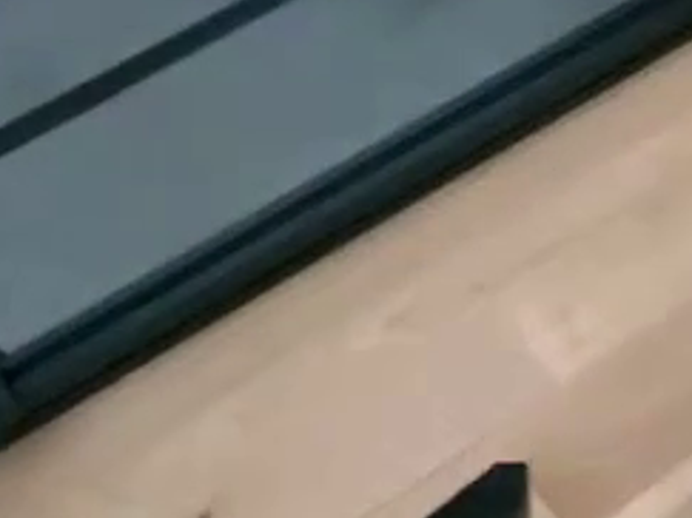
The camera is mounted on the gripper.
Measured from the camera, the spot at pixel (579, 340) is 12 in away.
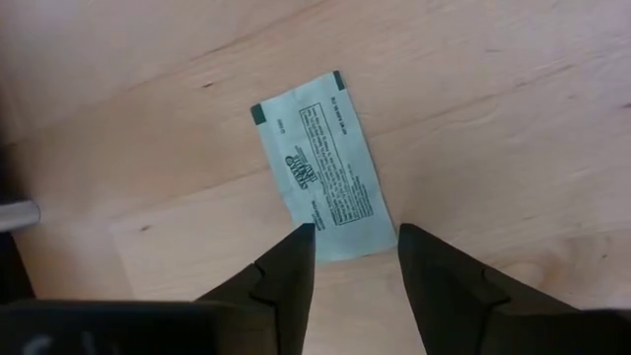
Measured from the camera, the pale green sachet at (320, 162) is 4 in away.
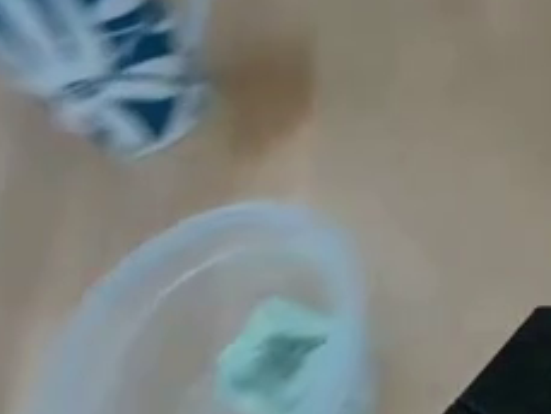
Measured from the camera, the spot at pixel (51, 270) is 16 in away.
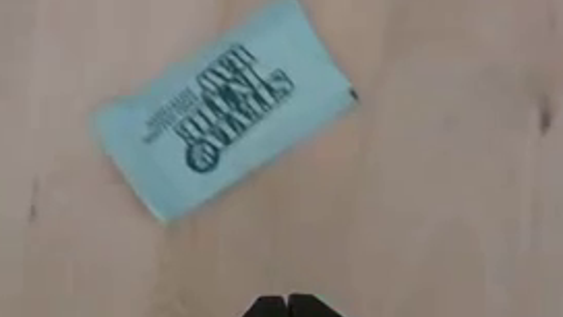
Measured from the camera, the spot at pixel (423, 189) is 7 in away.
